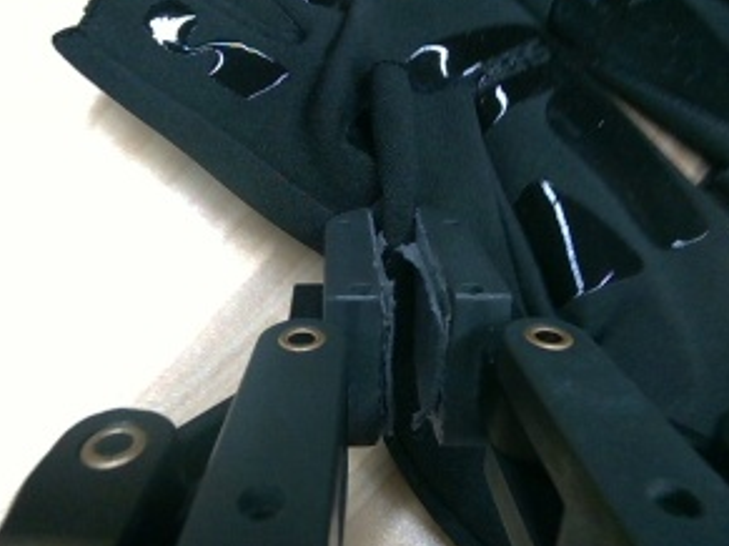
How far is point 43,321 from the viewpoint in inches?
4.14

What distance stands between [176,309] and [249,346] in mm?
17

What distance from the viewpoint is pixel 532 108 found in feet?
0.486

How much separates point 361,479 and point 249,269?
49mm

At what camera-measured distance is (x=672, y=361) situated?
11.8 cm

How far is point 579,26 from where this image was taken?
0.165 metres

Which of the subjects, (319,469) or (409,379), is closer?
(319,469)

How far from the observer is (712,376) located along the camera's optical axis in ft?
0.389

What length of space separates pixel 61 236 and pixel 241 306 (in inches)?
1.58

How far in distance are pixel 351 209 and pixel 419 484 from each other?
2.19 inches

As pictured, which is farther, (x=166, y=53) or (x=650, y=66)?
(x=650, y=66)

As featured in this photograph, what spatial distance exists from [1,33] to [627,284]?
0.157 m

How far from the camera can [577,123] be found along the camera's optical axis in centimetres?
15.1

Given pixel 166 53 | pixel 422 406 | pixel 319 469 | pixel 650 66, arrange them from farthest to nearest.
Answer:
1. pixel 650 66
2. pixel 166 53
3. pixel 422 406
4. pixel 319 469

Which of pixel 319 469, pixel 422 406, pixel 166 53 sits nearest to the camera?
pixel 319 469

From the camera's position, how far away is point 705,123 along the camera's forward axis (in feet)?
0.516

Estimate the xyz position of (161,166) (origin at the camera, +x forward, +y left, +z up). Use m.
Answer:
(0.120, 0.045, 0.024)

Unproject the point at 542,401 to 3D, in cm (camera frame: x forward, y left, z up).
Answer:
(6.2, -2.0, -1.5)

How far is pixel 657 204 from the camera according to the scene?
0.468 feet

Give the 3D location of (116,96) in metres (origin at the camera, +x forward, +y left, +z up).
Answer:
(0.114, 0.053, 0.038)

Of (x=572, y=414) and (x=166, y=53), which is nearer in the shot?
(x=572, y=414)

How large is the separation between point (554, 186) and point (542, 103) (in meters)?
0.029

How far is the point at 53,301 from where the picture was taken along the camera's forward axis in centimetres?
10.7
